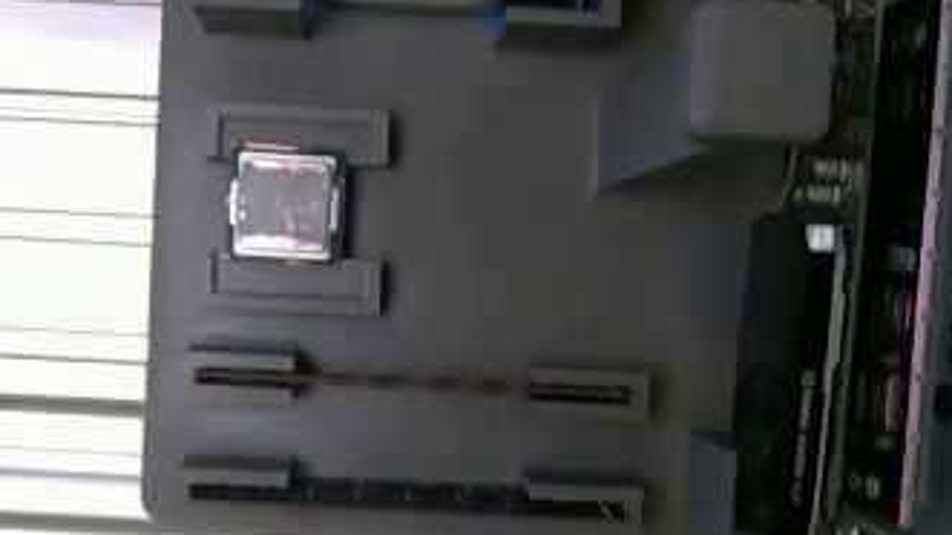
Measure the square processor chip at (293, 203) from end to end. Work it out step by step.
Actual size ≈ 3.5 cm
Endpoints: (228, 200), (340, 206)
Size in pixels = √((340 - 228)² + (206 - 200)²) = 112 px
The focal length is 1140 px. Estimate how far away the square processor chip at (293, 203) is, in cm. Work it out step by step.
Distance from the camera = focal length × actual size / size in pixels = 1140 × 3.5 / 112 = 35.6 cm
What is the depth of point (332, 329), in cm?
36.8
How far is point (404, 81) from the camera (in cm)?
36.6
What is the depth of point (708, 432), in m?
0.367
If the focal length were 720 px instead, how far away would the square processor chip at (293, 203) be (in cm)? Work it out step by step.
Distance from the camera = focal length × actual size / size in pixels = 720 × 3.5 / 112 = 22.5 cm
